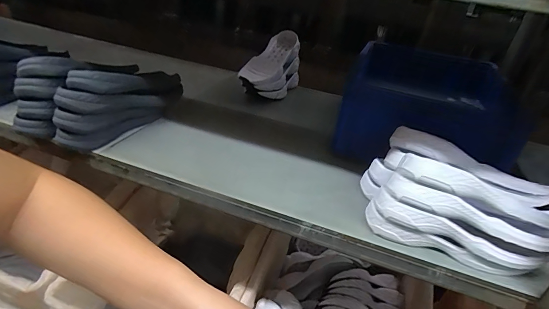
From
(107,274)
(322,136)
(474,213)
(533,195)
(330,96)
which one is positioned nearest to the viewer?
(107,274)

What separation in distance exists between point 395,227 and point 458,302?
899 millimetres

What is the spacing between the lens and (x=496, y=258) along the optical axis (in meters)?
0.496

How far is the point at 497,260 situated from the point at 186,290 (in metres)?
0.441

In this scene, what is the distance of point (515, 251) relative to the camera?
1.580 ft

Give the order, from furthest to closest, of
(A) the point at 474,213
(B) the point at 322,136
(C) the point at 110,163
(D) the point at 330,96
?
(D) the point at 330,96 > (B) the point at 322,136 > (C) the point at 110,163 > (A) the point at 474,213

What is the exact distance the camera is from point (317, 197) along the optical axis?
24.70 inches

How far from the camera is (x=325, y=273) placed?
1065mm

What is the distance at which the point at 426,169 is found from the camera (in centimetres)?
49.1

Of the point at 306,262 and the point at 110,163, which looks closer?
the point at 110,163

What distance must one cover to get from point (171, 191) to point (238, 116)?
0.323 meters

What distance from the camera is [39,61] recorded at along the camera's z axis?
2.088ft

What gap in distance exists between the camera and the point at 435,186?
0.491 meters

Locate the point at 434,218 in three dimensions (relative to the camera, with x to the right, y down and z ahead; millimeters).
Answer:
(230, 92, 499)

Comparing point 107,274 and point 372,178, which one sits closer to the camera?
point 107,274

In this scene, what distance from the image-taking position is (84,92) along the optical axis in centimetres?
61.1

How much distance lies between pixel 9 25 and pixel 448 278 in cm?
172.6

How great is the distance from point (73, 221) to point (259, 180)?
1.189 ft

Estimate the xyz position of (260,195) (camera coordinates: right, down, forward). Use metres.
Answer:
(-0.025, 0.071, 0.605)

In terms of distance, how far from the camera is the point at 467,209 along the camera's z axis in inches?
19.16

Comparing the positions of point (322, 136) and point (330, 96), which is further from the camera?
point (330, 96)

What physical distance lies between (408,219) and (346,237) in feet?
0.328

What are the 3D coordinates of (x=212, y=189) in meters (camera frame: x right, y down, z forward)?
(-0.108, 0.061, 0.606)
